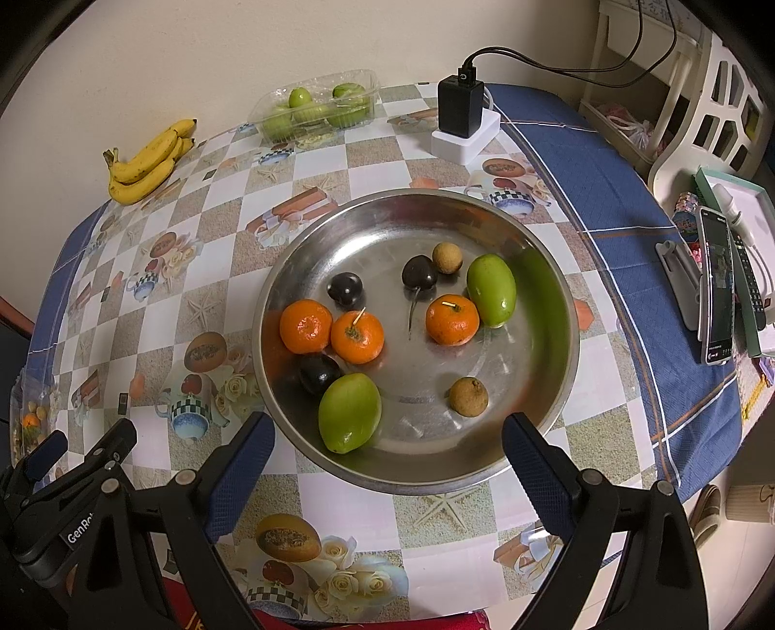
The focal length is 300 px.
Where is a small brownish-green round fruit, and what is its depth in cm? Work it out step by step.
Pixel: (469, 399)
Endpoints: (468, 377), (468, 417)
Apparent span = 417 − 377 = 40 px
Real span ≈ 2.6 cm
Depth = focal length × real span / apparent span = 300 × 2.6 / 40 = 19.5 cm
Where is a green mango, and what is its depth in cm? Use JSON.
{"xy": [490, 283], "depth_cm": 19.4}
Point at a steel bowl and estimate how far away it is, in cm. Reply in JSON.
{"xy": [424, 449], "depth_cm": 18.7}
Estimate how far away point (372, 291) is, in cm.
23.6
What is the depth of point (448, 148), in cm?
27.9
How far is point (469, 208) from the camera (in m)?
0.227
